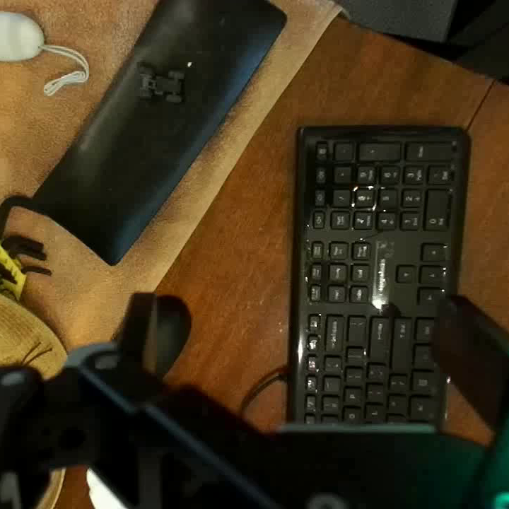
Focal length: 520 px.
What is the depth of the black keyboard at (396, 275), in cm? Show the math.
Actual span ~ 13.5 cm
Endpoints: (292, 271), (456, 278)
Span in pixels = sqrt((456 - 292)**2 + (278 - 271)**2) = 164 px
Depth = focal length * actual span / span in pixels = 520 * 13.5 / 164 = 42.8 cm
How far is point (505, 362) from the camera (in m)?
0.125
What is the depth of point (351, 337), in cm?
45.9
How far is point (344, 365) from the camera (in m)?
0.464
